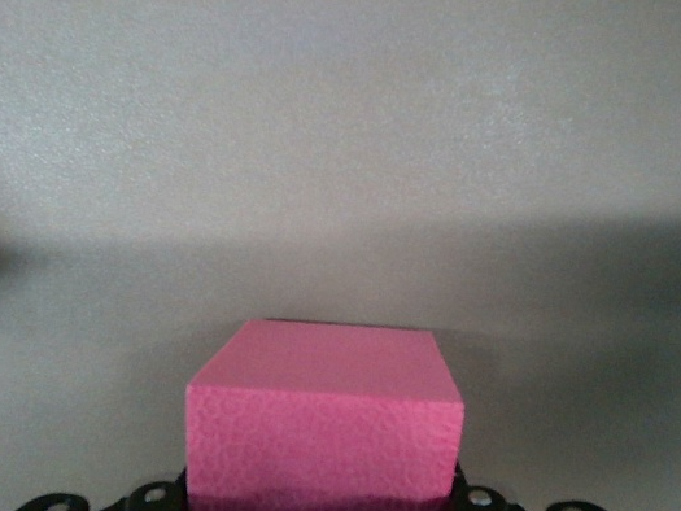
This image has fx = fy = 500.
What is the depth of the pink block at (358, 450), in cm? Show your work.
Physical size ≈ 5.9 cm
Edge pixels: (187, 450), (458, 450)
Apparent size = 458 − 187 = 271 px
Distance from the camera = focal length × physical size ÷ apparent size = 500 × 5.9 ÷ 271 = 10.9 cm
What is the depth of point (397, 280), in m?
0.167
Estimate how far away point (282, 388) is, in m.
0.107
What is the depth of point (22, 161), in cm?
15.8
